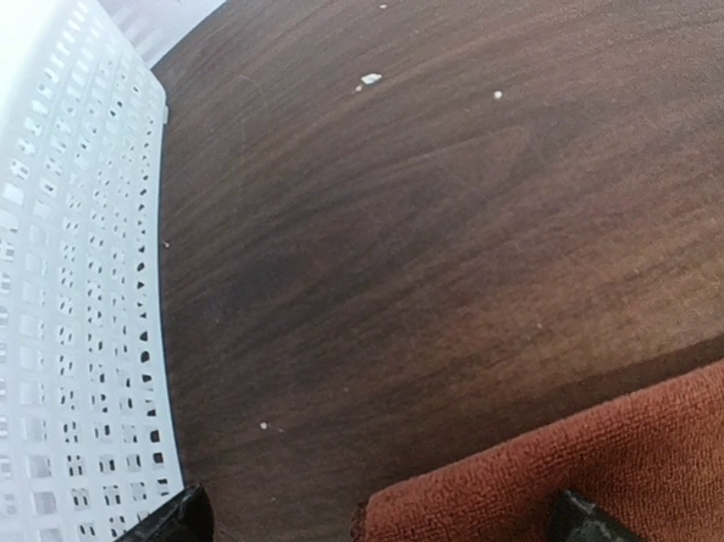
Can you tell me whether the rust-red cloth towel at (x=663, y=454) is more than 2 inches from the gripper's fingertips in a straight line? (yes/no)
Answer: Yes
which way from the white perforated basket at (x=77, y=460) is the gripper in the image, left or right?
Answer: Right
